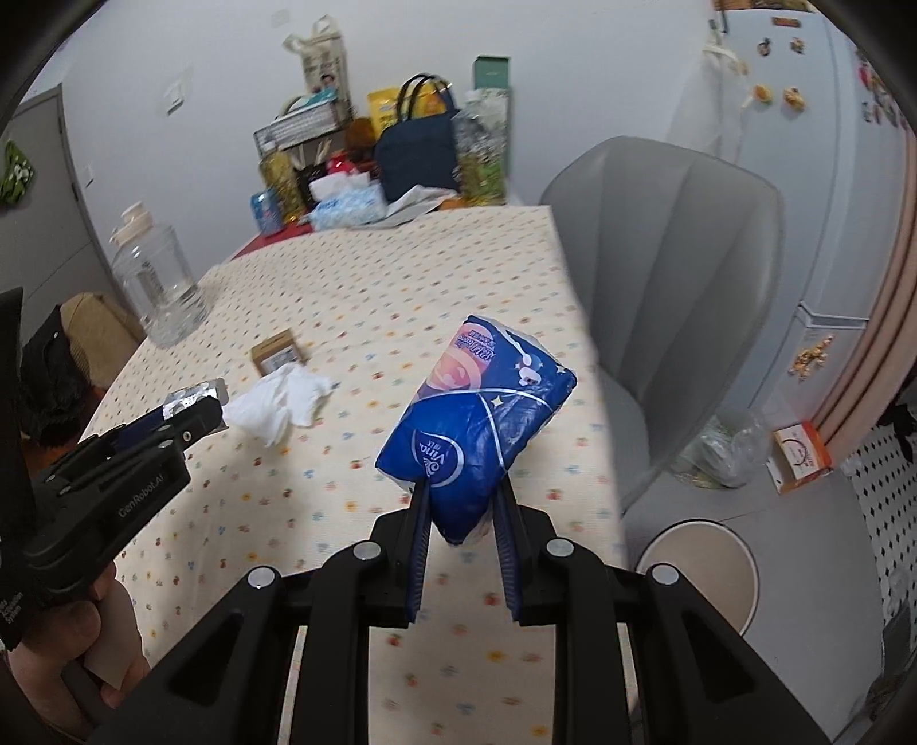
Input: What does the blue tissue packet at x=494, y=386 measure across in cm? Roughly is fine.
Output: 6
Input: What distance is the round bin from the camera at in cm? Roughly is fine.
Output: 45
